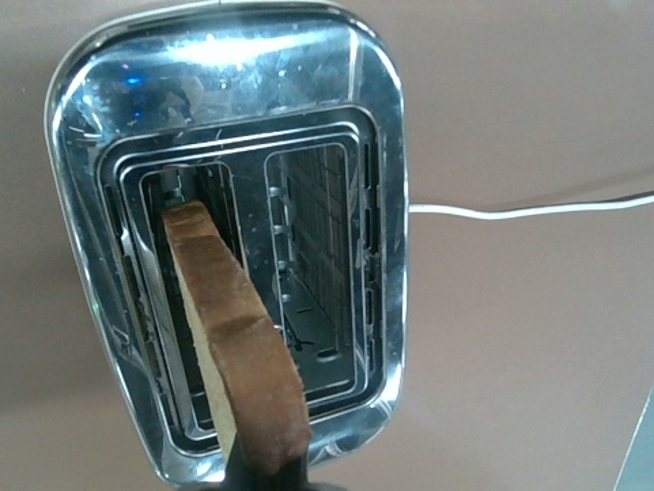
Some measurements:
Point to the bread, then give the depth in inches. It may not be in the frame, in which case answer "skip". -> 235,331, 5.9in
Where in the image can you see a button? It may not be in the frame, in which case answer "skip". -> skip
